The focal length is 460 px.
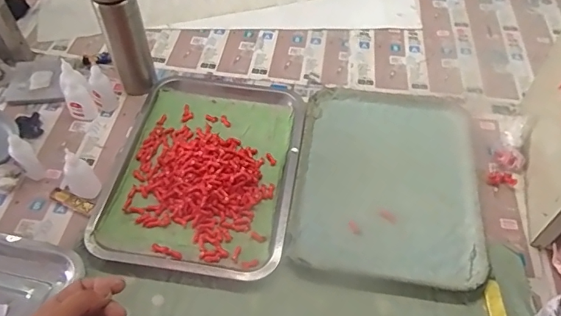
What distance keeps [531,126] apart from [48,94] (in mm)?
804

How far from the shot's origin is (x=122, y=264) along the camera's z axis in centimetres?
59.5

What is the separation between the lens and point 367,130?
29.82 inches

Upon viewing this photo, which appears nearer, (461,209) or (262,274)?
(262,274)

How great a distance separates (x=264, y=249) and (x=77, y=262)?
247 mm

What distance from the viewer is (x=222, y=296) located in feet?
1.883

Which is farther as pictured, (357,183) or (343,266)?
(357,183)

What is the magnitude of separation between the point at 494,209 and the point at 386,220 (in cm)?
16.3

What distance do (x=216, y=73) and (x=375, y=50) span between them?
312 millimetres

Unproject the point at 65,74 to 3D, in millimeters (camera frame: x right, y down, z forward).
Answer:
(-347, -135, 739)

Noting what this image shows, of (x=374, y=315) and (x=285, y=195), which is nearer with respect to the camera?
(x=374, y=315)

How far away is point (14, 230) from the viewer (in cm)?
63.0

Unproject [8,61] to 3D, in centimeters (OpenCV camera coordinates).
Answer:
(-50.8, -18.1, 85.6)

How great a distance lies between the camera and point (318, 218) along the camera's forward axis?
647 mm

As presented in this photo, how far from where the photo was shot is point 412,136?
0.748 metres

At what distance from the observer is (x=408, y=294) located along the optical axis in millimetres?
578

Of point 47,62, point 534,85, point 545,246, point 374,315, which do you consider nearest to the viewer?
point 374,315

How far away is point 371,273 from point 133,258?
313mm

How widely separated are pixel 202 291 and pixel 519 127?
540 millimetres

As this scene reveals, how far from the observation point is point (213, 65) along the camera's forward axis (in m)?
0.870

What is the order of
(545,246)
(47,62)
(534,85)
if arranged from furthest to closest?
1. (47,62)
2. (534,85)
3. (545,246)

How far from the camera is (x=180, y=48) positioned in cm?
89.7

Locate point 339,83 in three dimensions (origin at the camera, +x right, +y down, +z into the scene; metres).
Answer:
(0.106, -0.134, 0.836)
